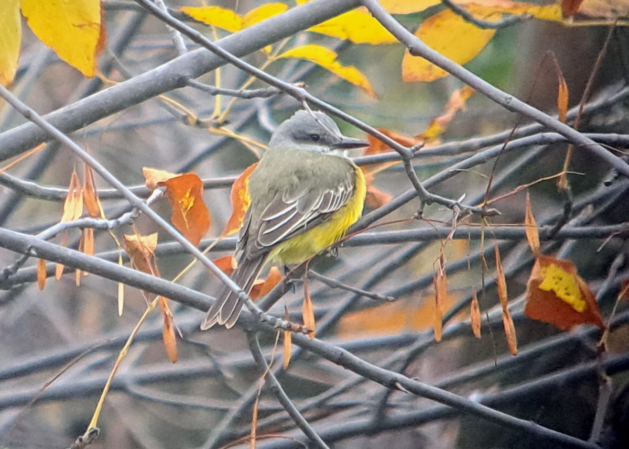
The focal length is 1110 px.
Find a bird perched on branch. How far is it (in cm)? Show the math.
Position in the image: (295, 203)
Endpoints: (223, 324), (336, 126)
Span in the image = √((336 - 223)² + (324 - 126)²) = 228 px
Physical span ≈ 18.5 cm
Distance = focal length × physical span / span in the image = 1110 × 18.5 / 228 = 90.1 cm
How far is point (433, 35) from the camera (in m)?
0.803
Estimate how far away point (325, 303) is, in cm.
89.4
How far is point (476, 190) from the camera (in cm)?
81.7
